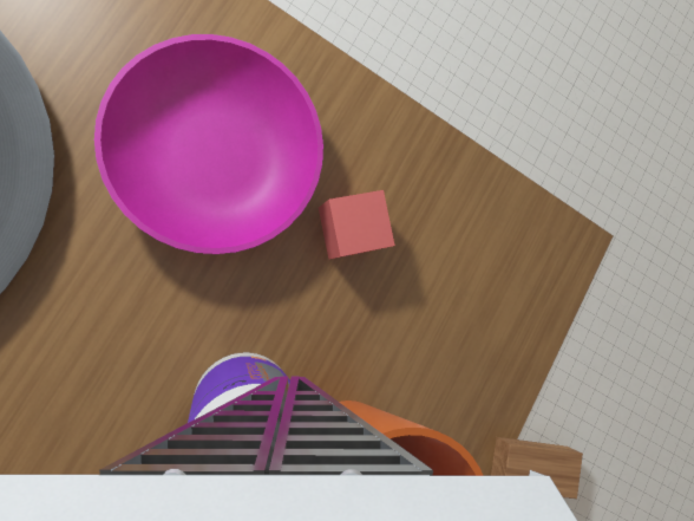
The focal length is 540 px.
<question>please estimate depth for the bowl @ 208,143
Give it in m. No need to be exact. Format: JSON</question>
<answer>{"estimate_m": 0.30}</answer>
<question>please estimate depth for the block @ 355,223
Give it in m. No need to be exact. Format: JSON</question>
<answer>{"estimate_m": 0.29}</answer>
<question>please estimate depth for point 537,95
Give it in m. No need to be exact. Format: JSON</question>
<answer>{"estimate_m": 0.36}</answer>
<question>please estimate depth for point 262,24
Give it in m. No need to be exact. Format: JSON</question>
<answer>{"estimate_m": 0.32}</answer>
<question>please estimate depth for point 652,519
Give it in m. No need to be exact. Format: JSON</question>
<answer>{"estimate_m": 0.37}</answer>
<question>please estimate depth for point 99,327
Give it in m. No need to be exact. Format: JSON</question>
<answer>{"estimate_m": 0.29}</answer>
